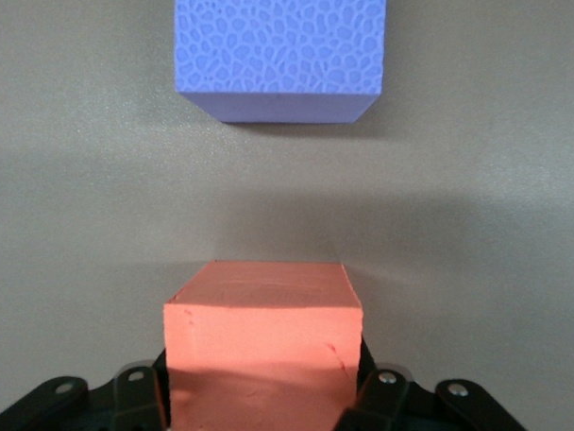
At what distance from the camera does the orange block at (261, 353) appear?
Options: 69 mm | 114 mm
114 mm
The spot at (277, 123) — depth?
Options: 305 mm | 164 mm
164 mm
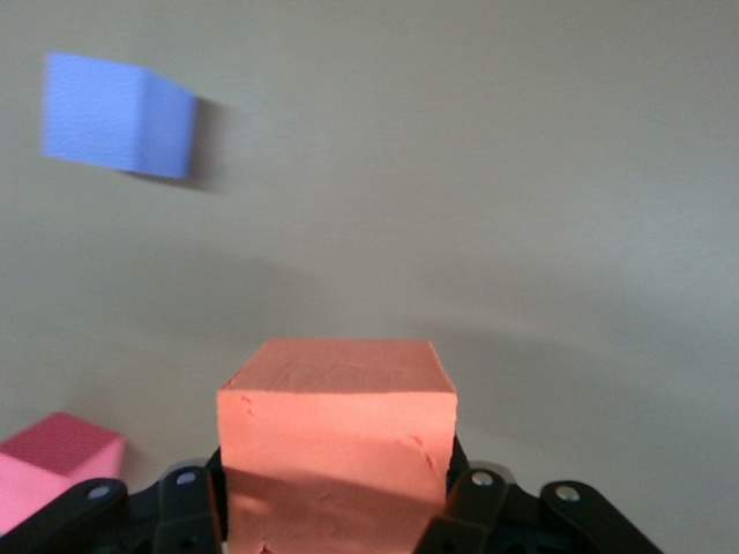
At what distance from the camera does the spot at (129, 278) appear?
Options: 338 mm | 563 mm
338 mm
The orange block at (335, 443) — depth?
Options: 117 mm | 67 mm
117 mm
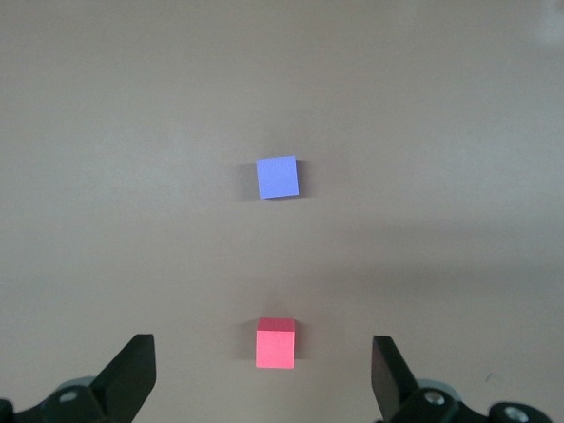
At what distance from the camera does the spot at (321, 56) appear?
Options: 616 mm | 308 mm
616 mm
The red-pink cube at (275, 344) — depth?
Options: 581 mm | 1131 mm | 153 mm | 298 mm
581 mm
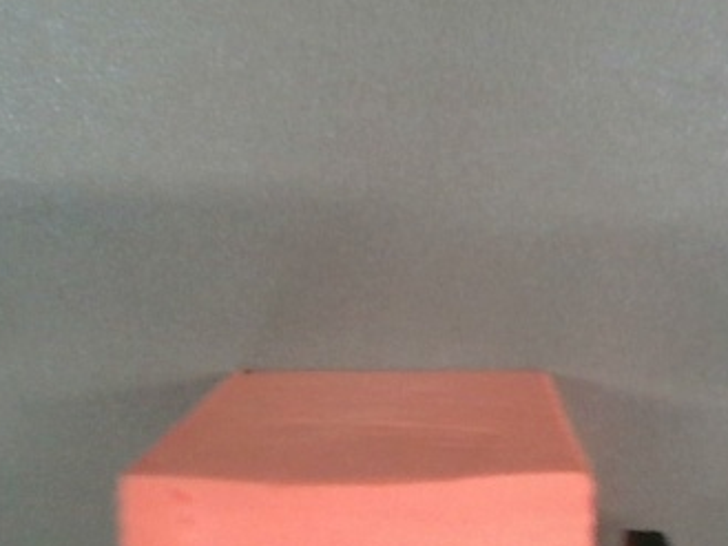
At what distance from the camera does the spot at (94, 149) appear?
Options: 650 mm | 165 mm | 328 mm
165 mm
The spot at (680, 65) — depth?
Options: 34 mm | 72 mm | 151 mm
151 mm
